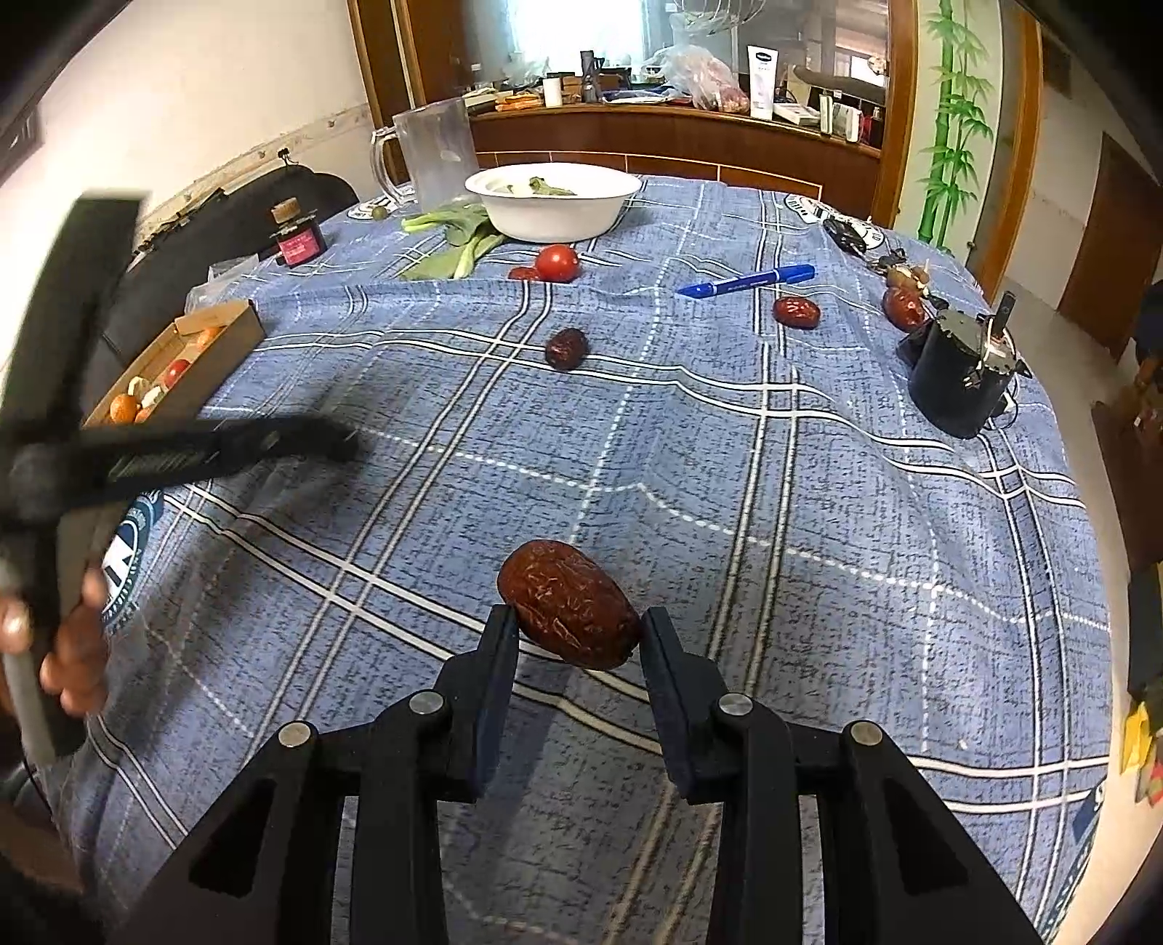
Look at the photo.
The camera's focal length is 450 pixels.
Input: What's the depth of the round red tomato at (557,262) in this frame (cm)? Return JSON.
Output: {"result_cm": 27.9}
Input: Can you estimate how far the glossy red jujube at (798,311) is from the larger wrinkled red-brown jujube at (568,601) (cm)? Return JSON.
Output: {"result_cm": 23.7}
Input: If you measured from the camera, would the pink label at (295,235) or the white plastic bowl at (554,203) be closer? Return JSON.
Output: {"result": "white plastic bowl"}
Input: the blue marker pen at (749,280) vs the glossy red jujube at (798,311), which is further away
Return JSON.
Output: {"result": "blue marker pen"}
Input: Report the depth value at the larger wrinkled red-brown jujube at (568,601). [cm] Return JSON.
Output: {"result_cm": 10.9}
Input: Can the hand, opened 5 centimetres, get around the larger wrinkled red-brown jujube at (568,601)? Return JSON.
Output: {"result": true}
